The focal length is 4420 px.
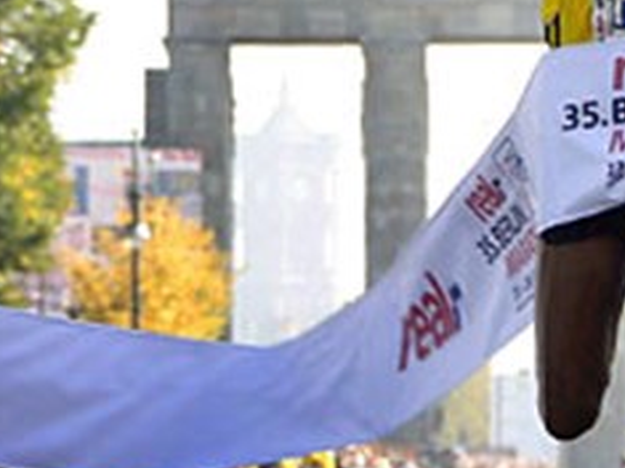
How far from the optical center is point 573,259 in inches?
369

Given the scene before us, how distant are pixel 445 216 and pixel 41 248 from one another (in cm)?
5981

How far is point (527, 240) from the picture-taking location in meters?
10.1

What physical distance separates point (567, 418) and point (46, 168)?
6273 centimetres

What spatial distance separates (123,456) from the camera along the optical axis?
10.8 m

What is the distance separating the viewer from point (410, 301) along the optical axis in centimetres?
1049

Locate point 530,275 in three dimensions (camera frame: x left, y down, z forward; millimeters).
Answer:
(-501, 95, 10165)

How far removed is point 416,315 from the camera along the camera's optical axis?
10.5 meters

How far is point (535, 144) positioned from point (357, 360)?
1.39 metres

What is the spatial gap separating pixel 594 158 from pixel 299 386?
68.0 inches

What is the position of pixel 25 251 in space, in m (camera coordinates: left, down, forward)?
(4.42, 0.26, 68.38)

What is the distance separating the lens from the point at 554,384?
9410 mm

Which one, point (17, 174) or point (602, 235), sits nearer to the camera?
point (602, 235)

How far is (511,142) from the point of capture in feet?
32.7

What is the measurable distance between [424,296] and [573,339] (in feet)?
3.73

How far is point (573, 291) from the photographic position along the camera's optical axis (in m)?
9.34

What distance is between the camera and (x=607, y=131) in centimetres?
919

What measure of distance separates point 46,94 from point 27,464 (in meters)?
58.3

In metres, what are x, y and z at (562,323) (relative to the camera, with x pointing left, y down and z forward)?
(-0.53, 0.19, 9.38)
